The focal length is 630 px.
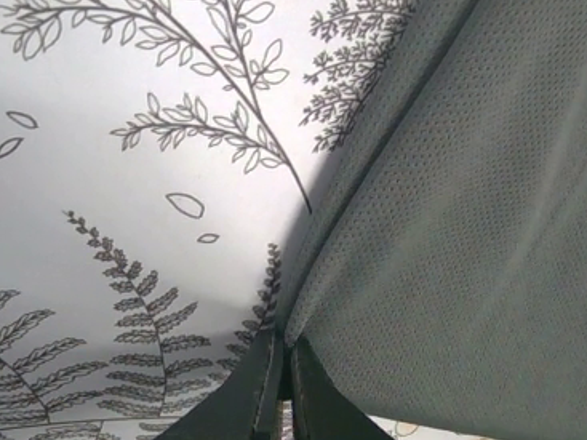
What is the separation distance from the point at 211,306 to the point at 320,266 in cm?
2.6

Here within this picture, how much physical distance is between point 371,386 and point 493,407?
5.0 centimetres

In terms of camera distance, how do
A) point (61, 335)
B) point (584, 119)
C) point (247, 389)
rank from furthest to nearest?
1. point (584, 119)
2. point (61, 335)
3. point (247, 389)

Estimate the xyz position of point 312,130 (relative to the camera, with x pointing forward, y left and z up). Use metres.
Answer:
(0.130, -0.004, 0.018)

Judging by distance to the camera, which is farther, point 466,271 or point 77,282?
point 466,271

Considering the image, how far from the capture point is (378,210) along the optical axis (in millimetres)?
138

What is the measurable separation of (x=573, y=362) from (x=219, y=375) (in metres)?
0.113

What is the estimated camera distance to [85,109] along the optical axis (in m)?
0.110

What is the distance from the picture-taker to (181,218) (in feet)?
0.413

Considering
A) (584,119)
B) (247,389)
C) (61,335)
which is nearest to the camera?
(247,389)

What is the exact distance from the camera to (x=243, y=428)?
87 millimetres

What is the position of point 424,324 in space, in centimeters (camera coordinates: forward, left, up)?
(15.9, -3.3, -2.7)

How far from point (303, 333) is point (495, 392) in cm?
7.5

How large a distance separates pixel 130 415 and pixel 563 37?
0.127 m

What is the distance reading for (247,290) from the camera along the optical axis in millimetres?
140

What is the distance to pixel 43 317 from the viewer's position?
4.79 inches

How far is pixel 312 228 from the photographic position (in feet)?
0.454

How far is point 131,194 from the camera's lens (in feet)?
0.392

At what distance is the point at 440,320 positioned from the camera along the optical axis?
0.161 meters

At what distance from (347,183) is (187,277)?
3.9 centimetres

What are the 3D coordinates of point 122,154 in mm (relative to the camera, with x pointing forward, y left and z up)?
(116, 31, 12)

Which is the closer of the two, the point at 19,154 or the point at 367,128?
the point at 19,154
